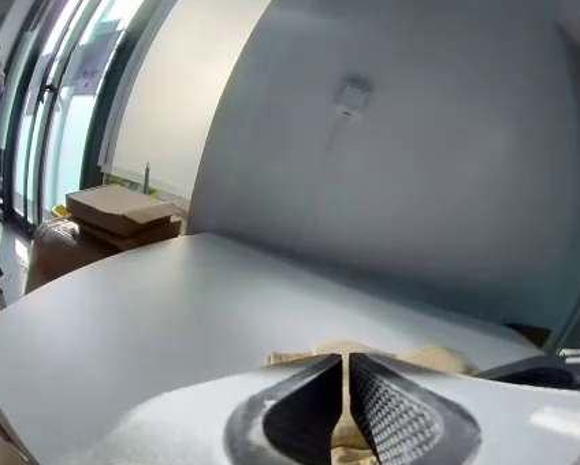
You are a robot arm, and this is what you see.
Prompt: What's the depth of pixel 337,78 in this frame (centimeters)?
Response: 54.4 centimeters

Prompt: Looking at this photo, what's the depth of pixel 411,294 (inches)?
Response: 24.6 inches

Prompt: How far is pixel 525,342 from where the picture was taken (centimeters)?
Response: 34.4 centimeters

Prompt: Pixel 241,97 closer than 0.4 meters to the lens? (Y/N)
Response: N

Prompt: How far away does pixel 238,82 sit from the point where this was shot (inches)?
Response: 22.8 inches

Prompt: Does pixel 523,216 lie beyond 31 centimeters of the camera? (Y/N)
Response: Y

